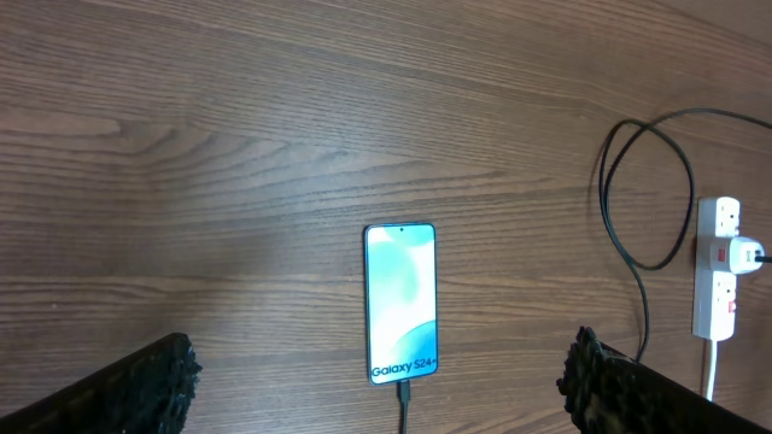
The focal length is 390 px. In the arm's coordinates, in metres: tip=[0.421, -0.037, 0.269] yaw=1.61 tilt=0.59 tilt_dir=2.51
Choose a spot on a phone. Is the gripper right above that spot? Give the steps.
Phone: pixel (401, 258)
Going straight down, the gripper lands at: (267, 252)
Error right in the image ≈ 0.128 m
Error up in the image ≈ -0.008 m
Image right, in the arm's axes = (cos(yaw), sin(yaw)) = (cos(1.61), sin(1.61)) = (-0.039, 0.999)
Image up, in the arm's axes = (-sin(yaw), cos(yaw)) = (-0.999, -0.039)
Move = error right · image right + error up · image up = 0.128 · (-0.039, 0.999) + (-0.008) · (-0.999, -0.039) = (0.003, 0.128) m
Goal = tip + move = (0.421, -0.037) + (0.003, 0.128) = (0.424, 0.091) m
Distance to move = √(0.003² + 0.128²) = 0.128 m
Lined up (within 0.02 m)? 0.128 ≥ 0.02, so no
